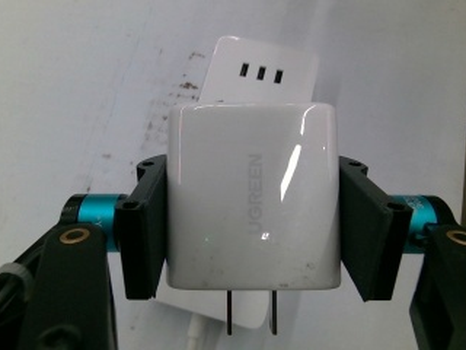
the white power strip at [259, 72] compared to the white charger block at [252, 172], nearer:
white charger block
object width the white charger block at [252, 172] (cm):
5
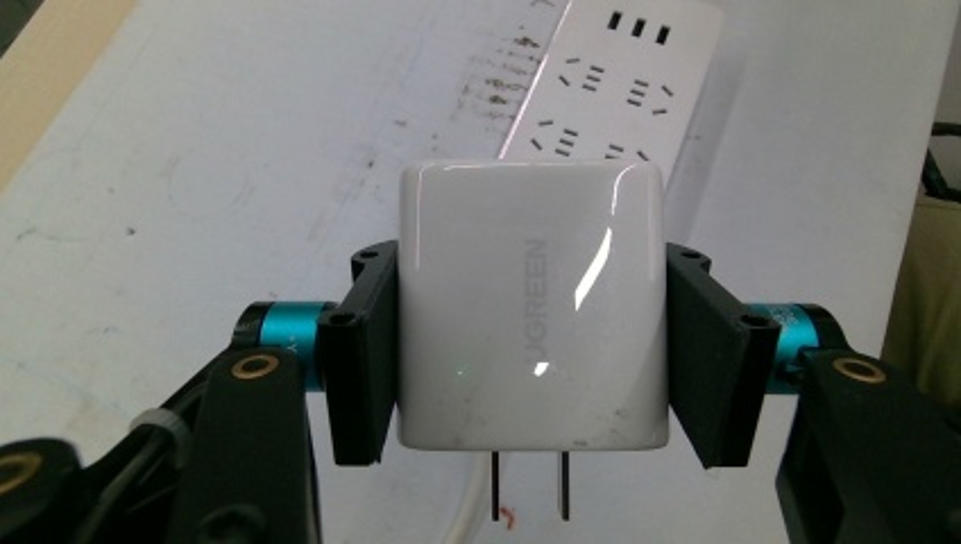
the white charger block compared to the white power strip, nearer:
white charger block
